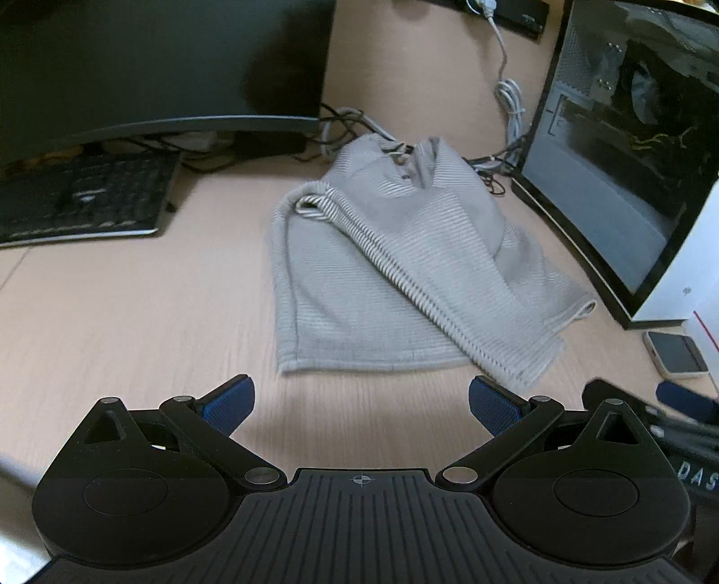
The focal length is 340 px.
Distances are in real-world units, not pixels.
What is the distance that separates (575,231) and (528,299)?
20.8 cm

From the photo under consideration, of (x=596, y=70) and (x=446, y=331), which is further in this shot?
(x=596, y=70)

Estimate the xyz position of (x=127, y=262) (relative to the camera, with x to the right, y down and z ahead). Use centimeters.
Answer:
(-22.8, -3.4, 26.8)

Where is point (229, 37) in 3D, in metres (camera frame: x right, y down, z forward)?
(-0.140, -0.274, 0.254)

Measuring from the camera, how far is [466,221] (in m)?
0.299

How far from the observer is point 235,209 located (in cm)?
35.6

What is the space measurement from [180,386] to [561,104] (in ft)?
1.999

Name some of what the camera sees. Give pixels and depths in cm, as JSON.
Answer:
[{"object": "grey striped garment", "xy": [386, 279], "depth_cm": 28.8}, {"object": "black monitor", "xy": [157, 67], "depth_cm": 25.3}, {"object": "wooden desk", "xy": [134, 314], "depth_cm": 22.7}]

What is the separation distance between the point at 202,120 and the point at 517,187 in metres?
0.518

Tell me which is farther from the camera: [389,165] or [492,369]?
[389,165]

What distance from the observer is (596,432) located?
6.5 centimetres

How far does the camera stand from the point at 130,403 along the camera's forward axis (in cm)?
17.5

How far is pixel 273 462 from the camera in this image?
0.172 m

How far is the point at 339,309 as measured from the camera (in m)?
0.259

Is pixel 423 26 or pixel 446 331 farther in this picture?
pixel 423 26

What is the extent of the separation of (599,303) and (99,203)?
608 millimetres

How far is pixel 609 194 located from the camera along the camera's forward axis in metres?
0.339

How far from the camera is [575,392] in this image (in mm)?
241
